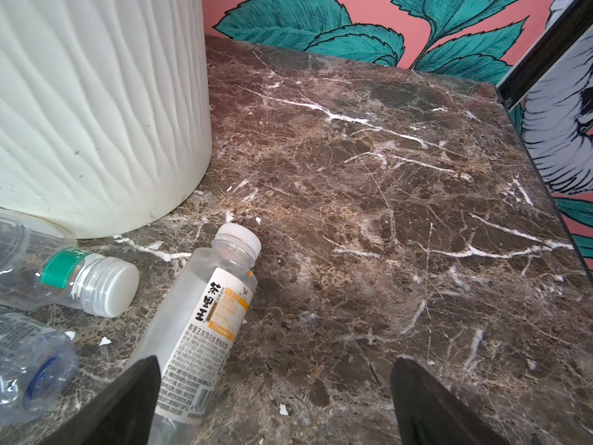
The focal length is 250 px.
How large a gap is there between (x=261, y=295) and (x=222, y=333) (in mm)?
66

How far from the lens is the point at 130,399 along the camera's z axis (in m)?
0.070

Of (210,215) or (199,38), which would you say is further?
(210,215)

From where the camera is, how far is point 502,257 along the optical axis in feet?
0.950

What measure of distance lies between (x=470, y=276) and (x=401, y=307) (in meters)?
0.088

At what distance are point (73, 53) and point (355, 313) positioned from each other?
25.1 centimetres

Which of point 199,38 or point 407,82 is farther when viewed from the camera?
point 407,82

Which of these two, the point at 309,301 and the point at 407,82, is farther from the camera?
the point at 407,82

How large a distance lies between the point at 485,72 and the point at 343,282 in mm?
496

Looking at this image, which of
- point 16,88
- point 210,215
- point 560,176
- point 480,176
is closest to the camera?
point 16,88

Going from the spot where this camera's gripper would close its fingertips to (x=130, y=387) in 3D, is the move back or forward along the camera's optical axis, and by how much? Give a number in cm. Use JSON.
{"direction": "back", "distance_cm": 2.2}

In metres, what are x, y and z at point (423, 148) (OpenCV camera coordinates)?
(0.169, -0.092, 0.357)

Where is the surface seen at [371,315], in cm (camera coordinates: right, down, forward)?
(6.7, 8.0, 23.3)

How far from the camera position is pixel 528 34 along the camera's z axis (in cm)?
44.8

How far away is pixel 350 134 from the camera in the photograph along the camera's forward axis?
0.349 metres

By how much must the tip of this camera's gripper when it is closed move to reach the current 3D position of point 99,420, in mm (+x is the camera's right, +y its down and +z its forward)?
(-41, -5, -34)

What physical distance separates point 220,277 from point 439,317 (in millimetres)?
206

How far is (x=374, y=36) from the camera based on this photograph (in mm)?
453

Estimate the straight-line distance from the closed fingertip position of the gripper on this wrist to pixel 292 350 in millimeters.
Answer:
123

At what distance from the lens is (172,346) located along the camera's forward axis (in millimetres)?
141

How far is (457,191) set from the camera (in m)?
0.327

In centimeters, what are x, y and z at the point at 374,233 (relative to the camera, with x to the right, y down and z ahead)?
(8.2, 1.1, 27.8)

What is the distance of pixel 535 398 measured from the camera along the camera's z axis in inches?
8.78

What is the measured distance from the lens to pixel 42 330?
147 millimetres

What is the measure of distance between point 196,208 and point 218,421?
0.177m

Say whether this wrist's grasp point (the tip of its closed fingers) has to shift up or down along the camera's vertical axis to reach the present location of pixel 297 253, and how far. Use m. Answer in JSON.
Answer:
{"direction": "up", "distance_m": 0.023}

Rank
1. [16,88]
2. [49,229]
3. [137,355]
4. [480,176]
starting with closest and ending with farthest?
1. [16,88]
2. [137,355]
3. [49,229]
4. [480,176]
